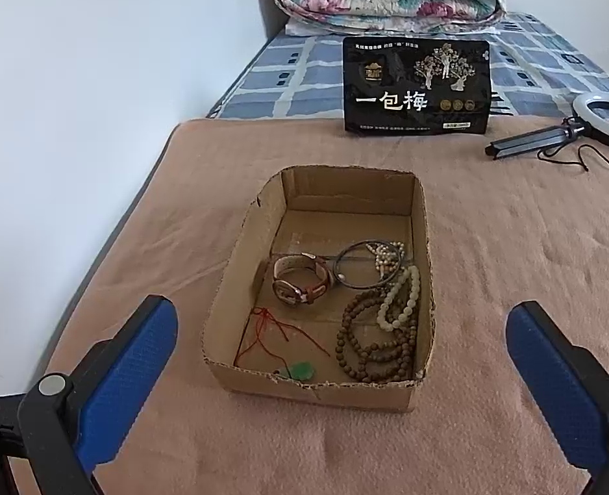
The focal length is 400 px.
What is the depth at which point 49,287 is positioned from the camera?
1.298 feet

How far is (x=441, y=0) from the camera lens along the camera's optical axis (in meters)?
0.99

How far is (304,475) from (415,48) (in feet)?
1.85

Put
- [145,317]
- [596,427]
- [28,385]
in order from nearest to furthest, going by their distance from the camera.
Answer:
[596,427] → [145,317] → [28,385]

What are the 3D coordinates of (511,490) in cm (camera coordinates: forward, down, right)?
(23.6, 19.5, 14.9)

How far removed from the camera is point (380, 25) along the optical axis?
3.464ft

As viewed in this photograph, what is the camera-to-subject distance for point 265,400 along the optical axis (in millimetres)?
328

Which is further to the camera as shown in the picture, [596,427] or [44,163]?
[44,163]

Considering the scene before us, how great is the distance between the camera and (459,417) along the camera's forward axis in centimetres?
29.1

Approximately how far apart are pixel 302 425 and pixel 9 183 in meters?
0.36

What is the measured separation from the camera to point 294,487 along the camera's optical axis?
27.1 cm

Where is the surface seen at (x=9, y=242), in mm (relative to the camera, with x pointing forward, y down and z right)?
(332, 8, -305)

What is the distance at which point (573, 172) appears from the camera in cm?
49.0

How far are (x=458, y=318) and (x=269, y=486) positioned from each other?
227mm

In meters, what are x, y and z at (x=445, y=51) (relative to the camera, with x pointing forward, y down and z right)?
(0.527, -0.292, 0.212)

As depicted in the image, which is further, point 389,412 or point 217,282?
point 217,282

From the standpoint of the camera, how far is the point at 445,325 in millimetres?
357

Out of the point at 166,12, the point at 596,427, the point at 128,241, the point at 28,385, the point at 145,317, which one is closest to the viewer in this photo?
the point at 596,427

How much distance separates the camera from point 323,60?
3.051ft

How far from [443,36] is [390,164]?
0.75 m

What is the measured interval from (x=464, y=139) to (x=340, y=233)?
28.9 cm

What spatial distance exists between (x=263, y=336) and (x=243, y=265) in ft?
0.23

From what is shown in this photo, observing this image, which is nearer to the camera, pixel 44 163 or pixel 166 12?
pixel 44 163
